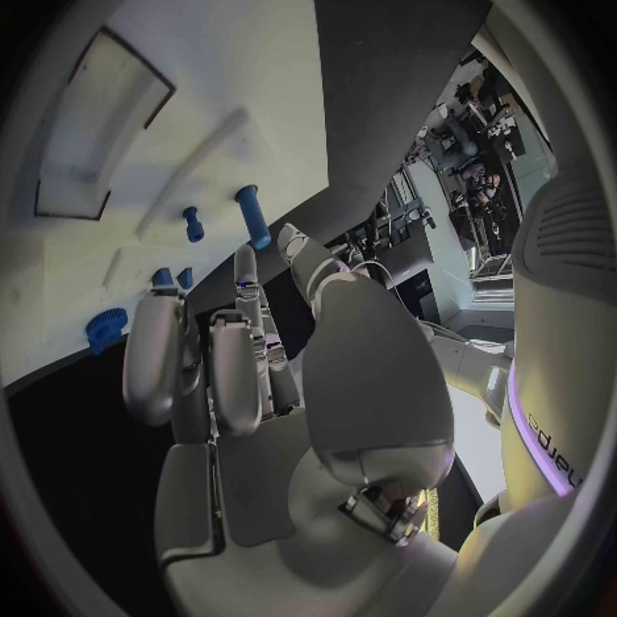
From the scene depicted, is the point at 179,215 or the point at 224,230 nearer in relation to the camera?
the point at 179,215

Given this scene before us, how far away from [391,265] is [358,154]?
134.4 centimetres

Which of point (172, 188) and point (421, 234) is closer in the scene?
point (172, 188)

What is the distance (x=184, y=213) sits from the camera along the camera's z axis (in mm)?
108

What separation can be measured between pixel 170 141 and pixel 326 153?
0.144 meters

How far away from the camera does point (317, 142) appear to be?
133mm

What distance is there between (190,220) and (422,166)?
11.303 ft

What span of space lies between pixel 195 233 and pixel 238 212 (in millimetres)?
62

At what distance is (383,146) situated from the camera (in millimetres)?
189

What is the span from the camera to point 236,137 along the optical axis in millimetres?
83

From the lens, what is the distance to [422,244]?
126.5 centimetres

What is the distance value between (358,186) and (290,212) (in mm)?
140

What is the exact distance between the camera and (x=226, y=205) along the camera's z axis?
13.7 centimetres

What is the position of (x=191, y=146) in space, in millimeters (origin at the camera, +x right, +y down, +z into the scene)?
(-67, -75, 72)

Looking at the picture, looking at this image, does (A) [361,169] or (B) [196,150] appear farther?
(A) [361,169]

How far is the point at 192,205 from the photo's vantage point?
10.9cm

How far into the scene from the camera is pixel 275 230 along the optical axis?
273 mm

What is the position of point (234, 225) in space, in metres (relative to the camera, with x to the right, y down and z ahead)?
(-0.082, -0.075, 0.180)

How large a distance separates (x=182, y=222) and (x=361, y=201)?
38.0cm

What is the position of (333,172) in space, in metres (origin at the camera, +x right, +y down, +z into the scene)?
(0.033, -0.142, 0.205)

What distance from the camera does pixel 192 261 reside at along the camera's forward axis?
0.185m

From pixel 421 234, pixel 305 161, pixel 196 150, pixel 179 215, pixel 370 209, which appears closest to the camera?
pixel 196 150

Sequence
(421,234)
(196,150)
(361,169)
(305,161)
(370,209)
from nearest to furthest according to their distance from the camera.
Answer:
(196,150) < (305,161) < (361,169) < (370,209) < (421,234)
